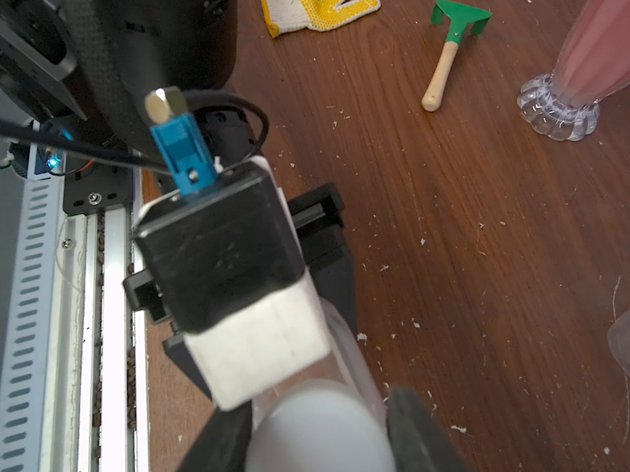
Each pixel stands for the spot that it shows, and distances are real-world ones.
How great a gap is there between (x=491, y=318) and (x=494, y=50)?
1.154 ft

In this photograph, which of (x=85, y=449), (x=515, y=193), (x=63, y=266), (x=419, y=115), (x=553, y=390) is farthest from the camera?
(x=419, y=115)

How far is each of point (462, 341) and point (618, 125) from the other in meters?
0.342

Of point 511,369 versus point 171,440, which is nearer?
point 171,440

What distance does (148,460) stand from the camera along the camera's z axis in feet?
1.013

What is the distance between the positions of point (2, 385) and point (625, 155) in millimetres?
700

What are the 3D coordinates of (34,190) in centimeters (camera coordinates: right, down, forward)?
(-32.0, -4.9, 38.8)

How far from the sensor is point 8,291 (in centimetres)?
35.1

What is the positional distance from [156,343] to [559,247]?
42.0cm

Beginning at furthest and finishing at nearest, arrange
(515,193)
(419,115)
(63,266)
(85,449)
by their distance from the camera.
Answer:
1. (419,115)
2. (515,193)
3. (63,266)
4. (85,449)

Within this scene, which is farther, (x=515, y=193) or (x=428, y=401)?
(x=515, y=193)

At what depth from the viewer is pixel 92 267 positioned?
1.187 feet

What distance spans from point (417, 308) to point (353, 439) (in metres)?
0.296

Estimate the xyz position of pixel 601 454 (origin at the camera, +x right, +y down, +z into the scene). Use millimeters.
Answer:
(240, 171, 320)

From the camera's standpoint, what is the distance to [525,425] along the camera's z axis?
0.326m

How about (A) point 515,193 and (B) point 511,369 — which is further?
(A) point 515,193

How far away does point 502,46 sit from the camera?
1.603ft

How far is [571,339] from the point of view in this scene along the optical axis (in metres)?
0.353

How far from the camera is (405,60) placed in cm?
47.4

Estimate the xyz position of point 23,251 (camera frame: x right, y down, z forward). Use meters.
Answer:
(-0.307, 0.015, 0.364)

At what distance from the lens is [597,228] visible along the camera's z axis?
395 mm

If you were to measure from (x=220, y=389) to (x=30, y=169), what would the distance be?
45.6 cm

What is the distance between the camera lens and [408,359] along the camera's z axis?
341mm
